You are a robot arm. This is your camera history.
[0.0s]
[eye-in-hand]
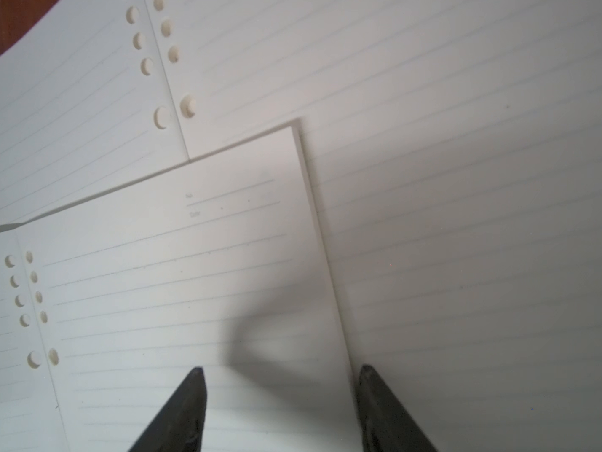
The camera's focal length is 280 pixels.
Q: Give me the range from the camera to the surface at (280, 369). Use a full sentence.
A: From the lens, the surface at (280, 369) is about 0.103 metres away.
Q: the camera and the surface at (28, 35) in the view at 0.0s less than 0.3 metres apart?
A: Yes.
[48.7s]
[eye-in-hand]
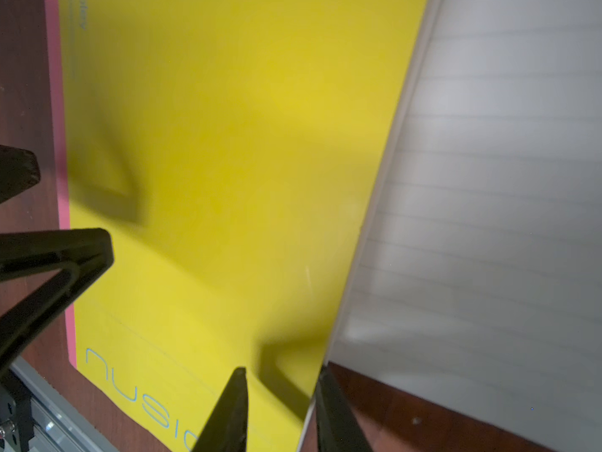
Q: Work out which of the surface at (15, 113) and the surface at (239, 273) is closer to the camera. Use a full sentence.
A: Of the surface at (15, 113) and the surface at (239, 273), nearest the camera position is the surface at (239, 273).
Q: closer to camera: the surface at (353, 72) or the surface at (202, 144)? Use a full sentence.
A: Of the surface at (353, 72) and the surface at (202, 144), nearest the camera position is the surface at (353, 72).
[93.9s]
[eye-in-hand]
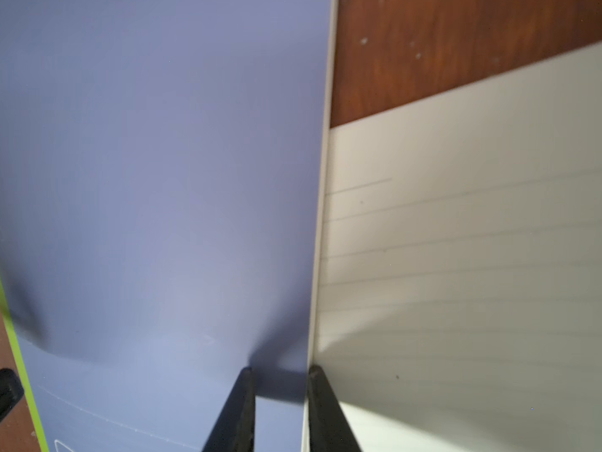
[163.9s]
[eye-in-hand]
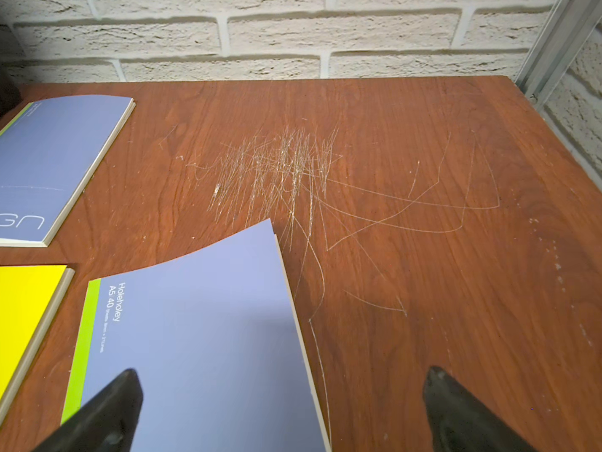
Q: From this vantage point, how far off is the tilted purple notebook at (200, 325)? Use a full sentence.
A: Relative to the camera, the tilted purple notebook at (200, 325) sits at a depth of 0.190 metres.
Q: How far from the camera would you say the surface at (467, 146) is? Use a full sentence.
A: The range from the camera to the surface at (467, 146) is 0.299 metres.
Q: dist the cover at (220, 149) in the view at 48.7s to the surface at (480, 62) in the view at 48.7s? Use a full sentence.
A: Taking depth into account, the cover at (220, 149) in the view at 48.7s and the surface at (480, 62) in the view at 48.7s are 0.071 metres apart.
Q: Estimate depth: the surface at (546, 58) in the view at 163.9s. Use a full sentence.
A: The surface at (546, 58) in the view at 163.9s sits 0.399 metres from the camera.
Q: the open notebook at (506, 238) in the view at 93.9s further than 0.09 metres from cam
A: No.
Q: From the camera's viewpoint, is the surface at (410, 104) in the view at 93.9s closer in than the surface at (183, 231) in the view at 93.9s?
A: Yes.
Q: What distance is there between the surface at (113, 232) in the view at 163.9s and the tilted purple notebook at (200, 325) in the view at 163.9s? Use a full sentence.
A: The vector from the surface at (113, 232) in the view at 163.9s to the tilted purple notebook at (200, 325) in the view at 163.9s has a length of 0.121 metres.
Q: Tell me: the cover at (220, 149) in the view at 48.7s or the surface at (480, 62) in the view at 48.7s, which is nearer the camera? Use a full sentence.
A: Comparing the cover at (220, 149) in the view at 48.7s and the surface at (480, 62) in the view at 48.7s, the smaller distance from the camera belongs to the surface at (480, 62) in the view at 48.7s.
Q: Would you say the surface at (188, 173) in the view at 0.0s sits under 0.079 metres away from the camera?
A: No.
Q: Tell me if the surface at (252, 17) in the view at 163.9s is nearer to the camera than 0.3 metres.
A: No.
